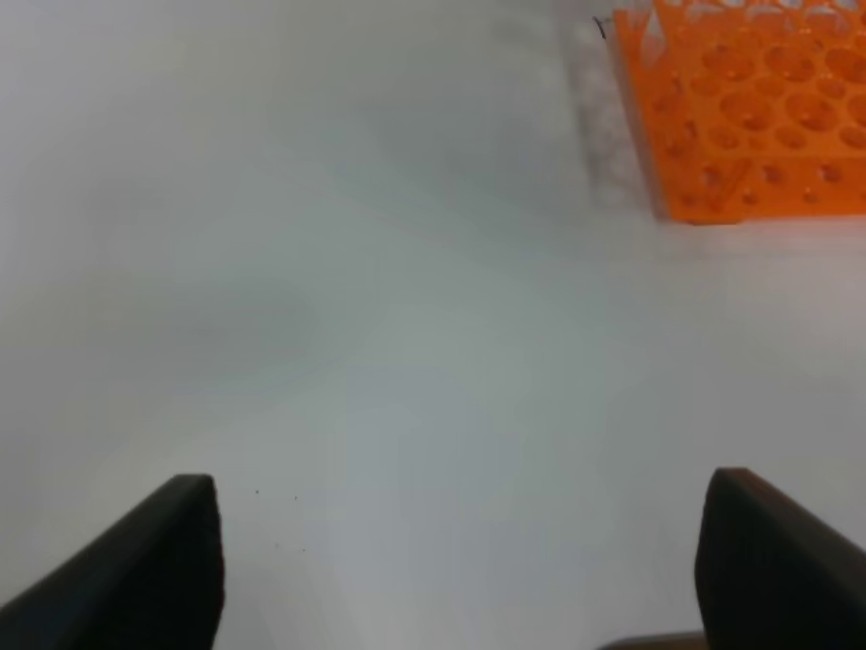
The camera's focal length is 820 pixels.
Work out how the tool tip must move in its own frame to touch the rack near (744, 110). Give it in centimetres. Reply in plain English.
It's 15.4 centimeters to the right, 1.3 centimeters up and 33.0 centimeters forward.
